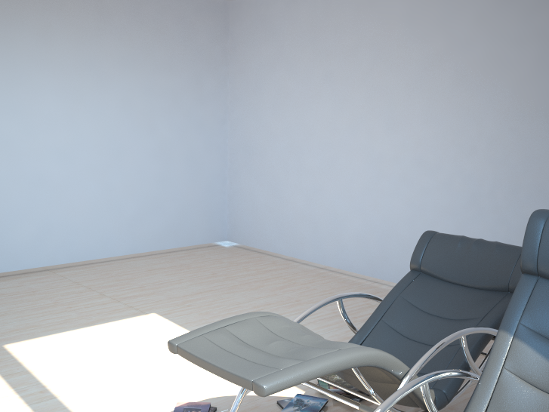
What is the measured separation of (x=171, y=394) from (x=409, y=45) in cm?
384

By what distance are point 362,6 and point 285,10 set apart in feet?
3.58

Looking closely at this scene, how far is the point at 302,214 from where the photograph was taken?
731 cm

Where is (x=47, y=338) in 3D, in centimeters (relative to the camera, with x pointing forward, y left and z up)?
(480, 163, -95)

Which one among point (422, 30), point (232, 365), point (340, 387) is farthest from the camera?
point (422, 30)

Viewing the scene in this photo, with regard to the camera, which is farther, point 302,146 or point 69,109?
point 302,146

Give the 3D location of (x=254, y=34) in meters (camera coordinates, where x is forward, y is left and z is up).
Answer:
(7.66, 0.22, 1.97)

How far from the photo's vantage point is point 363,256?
6711 mm

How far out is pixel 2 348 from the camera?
4.59 meters

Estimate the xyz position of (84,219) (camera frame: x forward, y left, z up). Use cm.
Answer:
(702, 198, -14)

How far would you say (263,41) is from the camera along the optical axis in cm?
756

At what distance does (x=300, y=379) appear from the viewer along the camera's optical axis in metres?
2.45

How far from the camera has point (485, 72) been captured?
18.3ft

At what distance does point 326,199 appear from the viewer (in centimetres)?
703

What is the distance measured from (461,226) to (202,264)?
110 inches

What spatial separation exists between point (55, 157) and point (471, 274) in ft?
14.9

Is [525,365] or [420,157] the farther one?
[420,157]

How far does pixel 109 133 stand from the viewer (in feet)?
23.3

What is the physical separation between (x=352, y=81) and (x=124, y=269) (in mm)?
3003

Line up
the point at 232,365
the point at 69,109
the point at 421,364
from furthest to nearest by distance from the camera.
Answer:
1. the point at 69,109
2. the point at 421,364
3. the point at 232,365

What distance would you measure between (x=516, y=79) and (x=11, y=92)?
455 centimetres

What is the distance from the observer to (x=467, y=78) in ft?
18.7

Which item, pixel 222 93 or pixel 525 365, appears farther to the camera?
pixel 222 93
